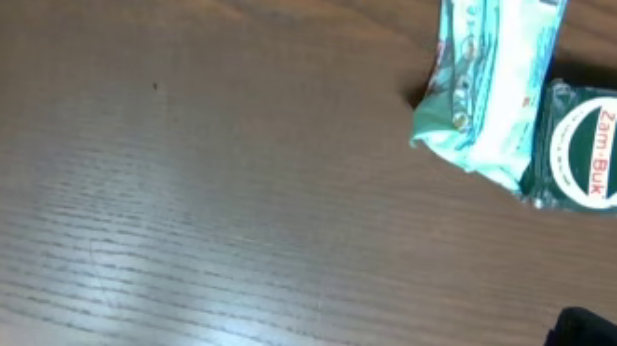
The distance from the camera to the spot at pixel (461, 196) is 34.2 centimetres.
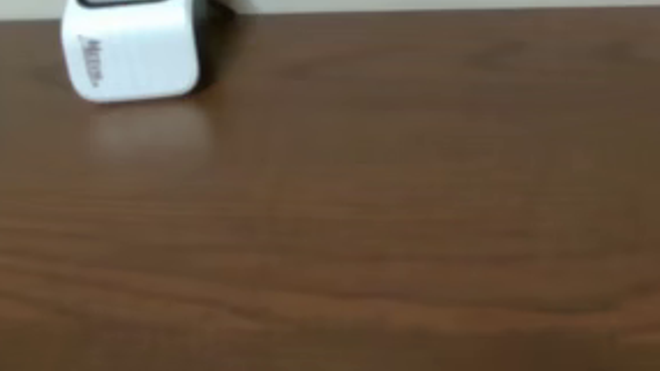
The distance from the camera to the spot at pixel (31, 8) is 66.5 centimetres.
